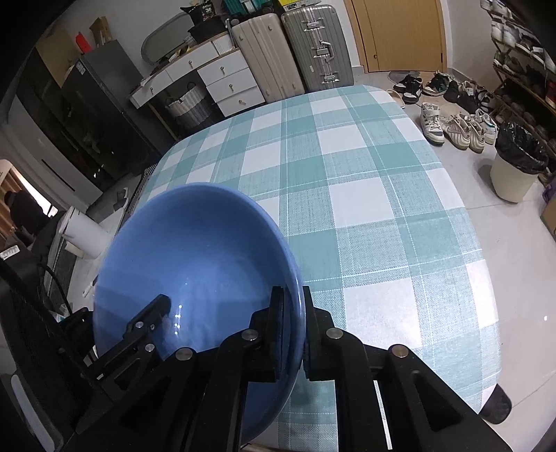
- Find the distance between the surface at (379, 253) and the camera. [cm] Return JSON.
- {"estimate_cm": 22.5}
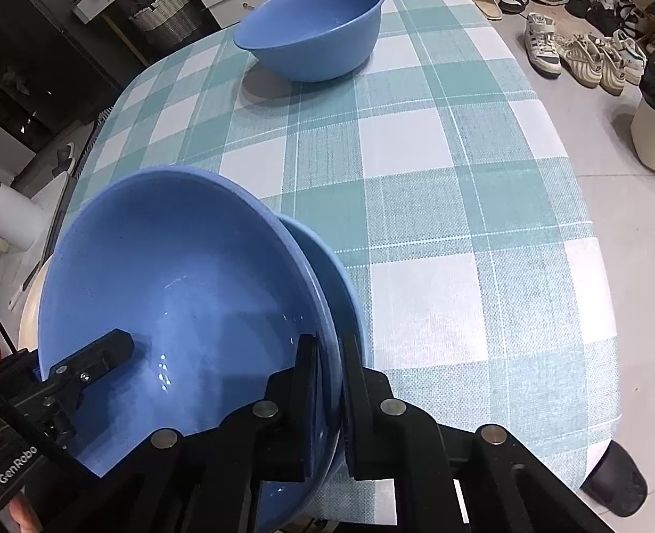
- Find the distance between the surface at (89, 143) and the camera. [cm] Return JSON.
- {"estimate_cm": 149.7}
